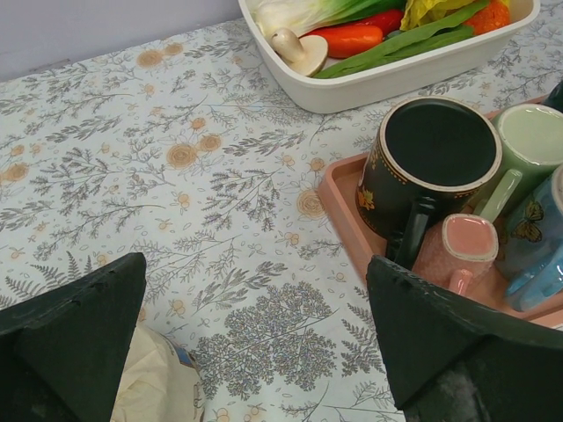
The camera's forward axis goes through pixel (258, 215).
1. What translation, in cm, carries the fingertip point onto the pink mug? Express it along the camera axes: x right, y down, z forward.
16.0, 1.3, 14.8
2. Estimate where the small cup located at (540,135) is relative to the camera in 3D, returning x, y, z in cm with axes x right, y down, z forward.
26.1, -7.4, 34.7
